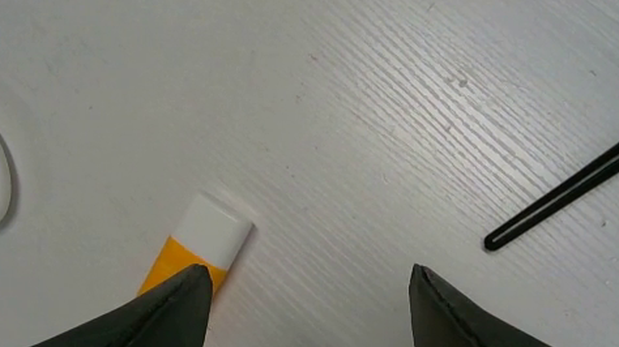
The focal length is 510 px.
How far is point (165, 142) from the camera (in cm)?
27.6
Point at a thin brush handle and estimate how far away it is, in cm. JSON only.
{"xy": [605, 168], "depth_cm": 22.0}
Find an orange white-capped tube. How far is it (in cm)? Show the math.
Pixel: (210, 234)
Edges: (166, 241), (226, 274)
Size in the image = √((226 - 166)² + (274 - 241)²) = 68 px
Real size ≈ 3.4 cm
Depth = focal length · real size / size in the image = 510 · 3.4 / 68 = 25.5 cm
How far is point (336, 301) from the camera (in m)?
0.25
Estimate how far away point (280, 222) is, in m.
0.26
